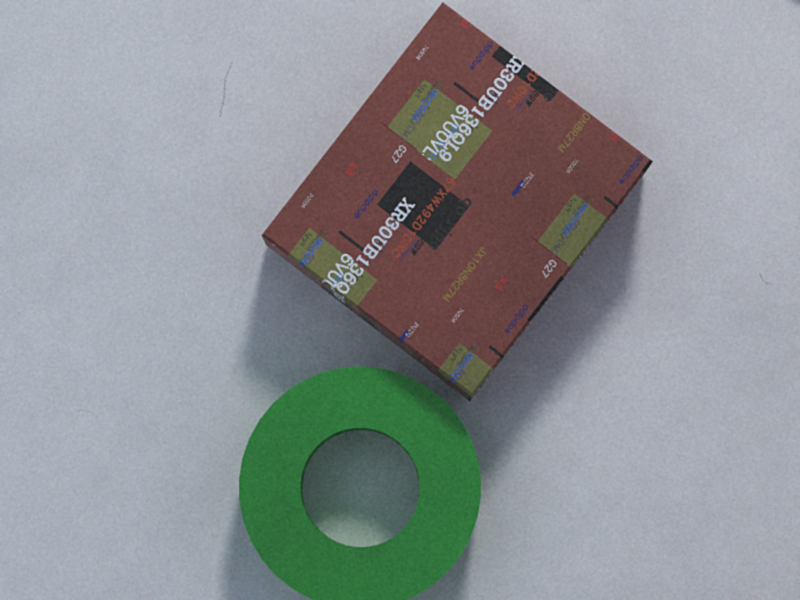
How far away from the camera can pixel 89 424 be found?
75.9 centimetres

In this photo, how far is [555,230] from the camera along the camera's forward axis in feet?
2.41

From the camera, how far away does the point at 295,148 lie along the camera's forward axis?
0.77 metres

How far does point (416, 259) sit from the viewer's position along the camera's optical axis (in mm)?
735

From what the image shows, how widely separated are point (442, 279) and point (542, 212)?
3.2 cm

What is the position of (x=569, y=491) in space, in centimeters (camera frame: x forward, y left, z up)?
(75.8, -4.7, -5.3)

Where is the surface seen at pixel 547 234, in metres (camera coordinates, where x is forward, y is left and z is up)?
(0.736, -0.039, 0.017)

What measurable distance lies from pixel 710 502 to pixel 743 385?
3.3 cm

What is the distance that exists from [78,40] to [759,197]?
0.19m

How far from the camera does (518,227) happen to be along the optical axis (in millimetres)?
736

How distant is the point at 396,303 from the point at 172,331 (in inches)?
2.68

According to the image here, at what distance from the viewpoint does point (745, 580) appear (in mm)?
756

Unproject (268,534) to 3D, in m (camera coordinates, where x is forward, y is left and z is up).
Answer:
(0.738, 0.035, -0.063)

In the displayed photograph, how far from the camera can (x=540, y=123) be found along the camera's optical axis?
0.74 metres

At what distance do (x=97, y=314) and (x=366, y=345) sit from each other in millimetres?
75

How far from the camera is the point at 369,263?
0.73 meters

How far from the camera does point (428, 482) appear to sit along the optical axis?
739 millimetres

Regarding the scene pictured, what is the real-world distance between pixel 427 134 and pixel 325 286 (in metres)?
0.05
